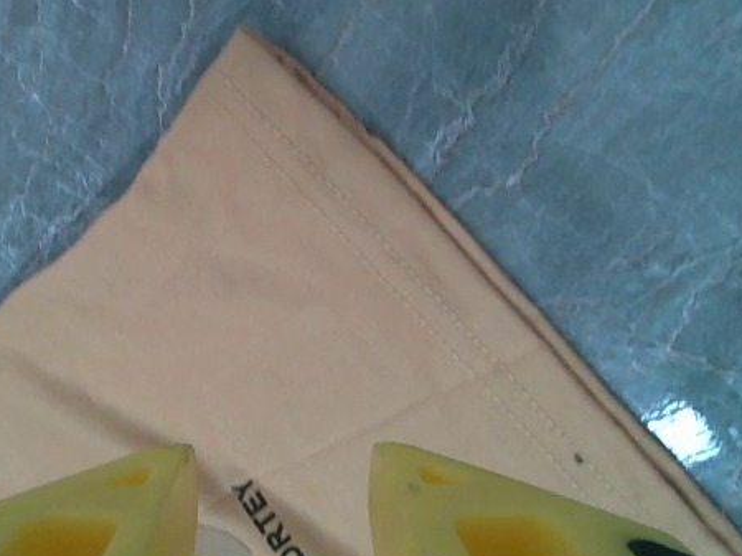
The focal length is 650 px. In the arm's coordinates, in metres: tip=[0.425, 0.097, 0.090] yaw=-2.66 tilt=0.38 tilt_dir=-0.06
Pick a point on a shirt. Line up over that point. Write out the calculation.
Shirt: pixel (291, 287)
Spot straight below the gripper: (375, 303)
Error right in the image ~ -0.021 m
Error up in the image ~ 0.002 m
Image right, in the arm's axes = (cos(yaw), sin(yaw)) = (cos(-2.66), sin(-2.66)) = (-0.886, -0.463)
Image up, in the arm's axes = (-sin(yaw), cos(yaw)) = (0.463, -0.886)
Move = error right * image right + error up * image up = -0.021 * (-0.886, -0.463) + 0.002 * (0.463, -0.886) = (0.020, 0.008) m
Target = tip + move = (0.425, 0.097) + (0.020, 0.008) = (0.445, 0.105) m
Distance to move = sqrt(0.020**2 + 0.008**2) = 0.022 m
Lined up before the move (within 0.02 m)? 0.022 >= 0.02, so no
